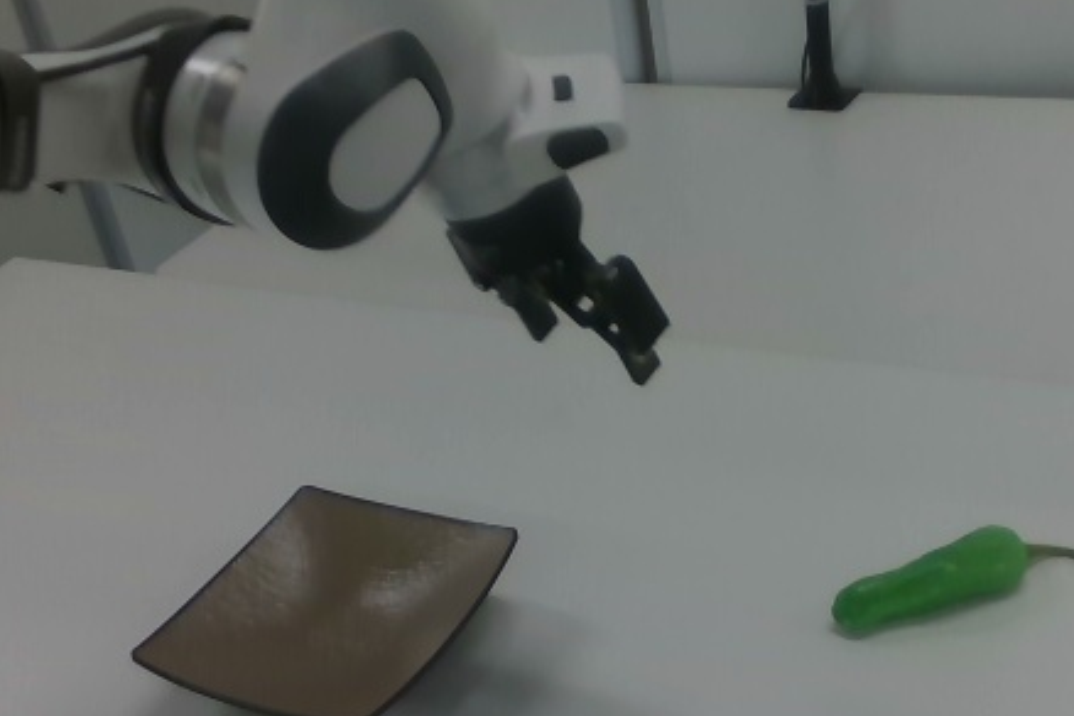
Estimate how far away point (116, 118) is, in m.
0.735
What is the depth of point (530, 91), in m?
0.796
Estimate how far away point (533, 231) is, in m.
0.833
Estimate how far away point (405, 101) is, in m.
0.705
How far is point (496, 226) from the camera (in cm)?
82.5
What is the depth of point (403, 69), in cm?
70.3
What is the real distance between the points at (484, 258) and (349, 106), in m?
0.178
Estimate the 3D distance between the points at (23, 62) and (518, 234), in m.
0.267
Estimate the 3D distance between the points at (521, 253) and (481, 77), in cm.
11.6
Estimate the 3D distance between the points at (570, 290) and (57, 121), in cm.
29.9
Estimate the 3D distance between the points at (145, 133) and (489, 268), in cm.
20.8
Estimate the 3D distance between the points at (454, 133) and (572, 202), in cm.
10.5
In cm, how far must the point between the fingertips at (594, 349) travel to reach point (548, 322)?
4.4
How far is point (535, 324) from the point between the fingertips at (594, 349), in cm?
4.5
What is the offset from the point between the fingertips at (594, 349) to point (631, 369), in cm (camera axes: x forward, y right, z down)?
-4.6, 2.4, 1.4
